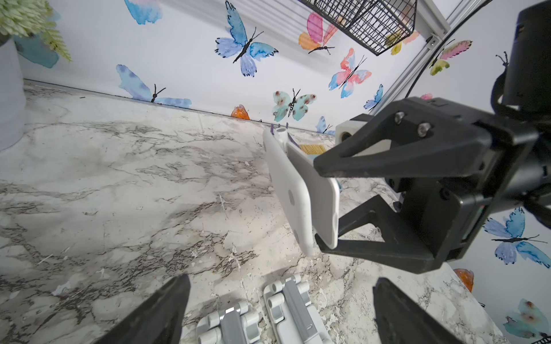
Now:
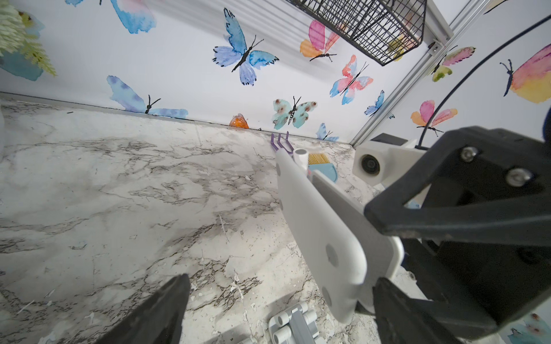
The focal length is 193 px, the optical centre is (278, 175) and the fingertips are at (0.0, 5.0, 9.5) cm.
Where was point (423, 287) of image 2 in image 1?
[384, 236]
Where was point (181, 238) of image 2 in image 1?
[183, 212]
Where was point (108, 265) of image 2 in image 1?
[117, 230]
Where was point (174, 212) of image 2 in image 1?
[177, 189]
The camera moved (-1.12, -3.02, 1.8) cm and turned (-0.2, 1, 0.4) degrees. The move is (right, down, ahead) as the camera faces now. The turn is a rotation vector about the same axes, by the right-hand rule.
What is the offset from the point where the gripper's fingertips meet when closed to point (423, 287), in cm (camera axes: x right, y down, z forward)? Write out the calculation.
In image 1: (384, 236)
Lens distortion: small
Without the rotation = (384, 236) rotated by (0.2, -1, -0.4) degrees = (380, 234)
Parallax in y = 234 - 287 = -53 px
Pixels from centre = 234 - 175 = 59 px
Depth = (focal length × move down - pixels from centre × move ahead) / parallax = (193 × (-3.02) - 59 × 1.8) / (-53) = (-582.86 - 106.2) / (-53) = -689.06 / (-53) = 13.0 cm
Right of the camera ≈ 9.8 cm
Down from the camera ≈ 7.1 cm
From the fingertips = (right, down, depth) - fingertips = (9.8, 7.1, 13.0) - (0.0, 5.0, 9.5) = (9.8, 2.1, 3.5) cm
Would closing now pinch that exact spot? no
